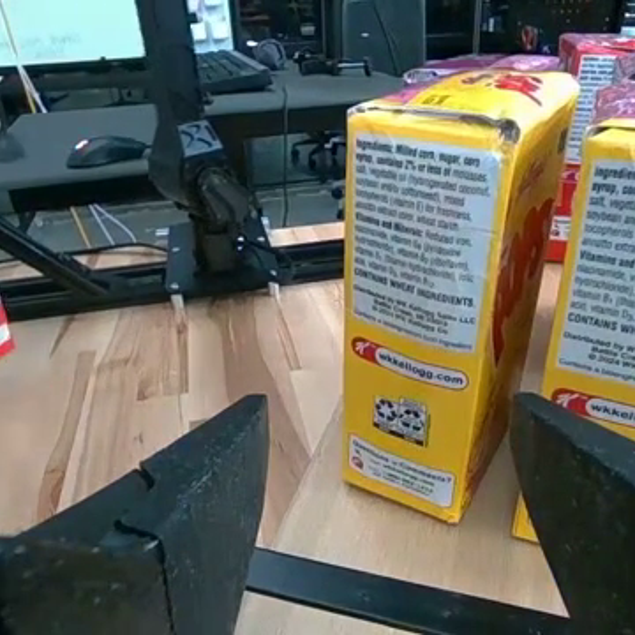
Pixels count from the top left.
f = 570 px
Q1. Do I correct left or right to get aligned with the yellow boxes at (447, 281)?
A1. Right

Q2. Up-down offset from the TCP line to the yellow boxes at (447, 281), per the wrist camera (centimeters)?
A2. Up 1.5 centimeters

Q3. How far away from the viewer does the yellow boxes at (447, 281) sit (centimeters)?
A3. 14.1 centimeters

